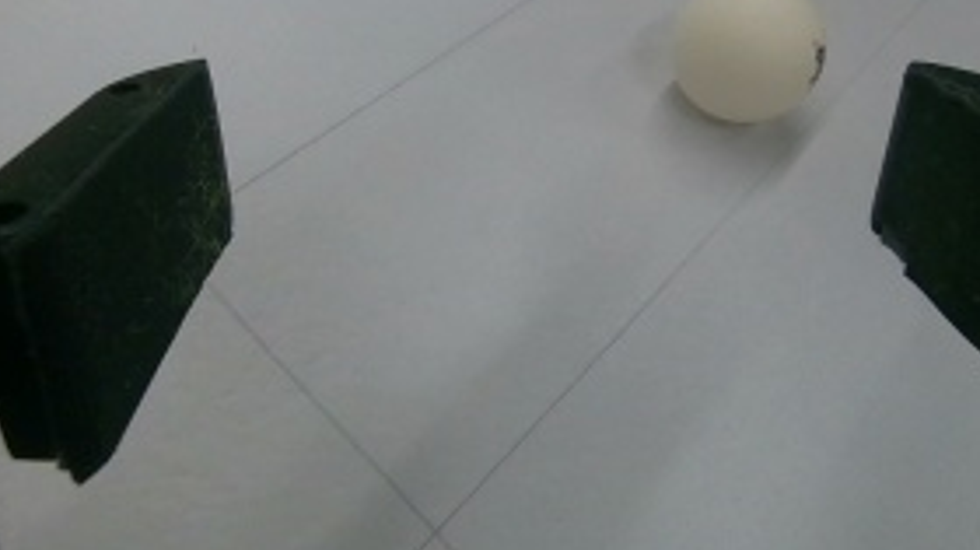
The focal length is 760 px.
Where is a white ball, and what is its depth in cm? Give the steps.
Pixel: (747, 50)
Edge pixels: (677, 47), (824, 47)
Size in the image = 824 − 677 = 147 px
True size ≈ 3.7 cm
Depth = focal length × true size / size in the image = 760 × 3.7 / 147 = 19.1 cm
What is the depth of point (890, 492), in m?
0.153
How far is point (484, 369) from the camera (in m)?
0.163
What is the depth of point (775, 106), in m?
0.197
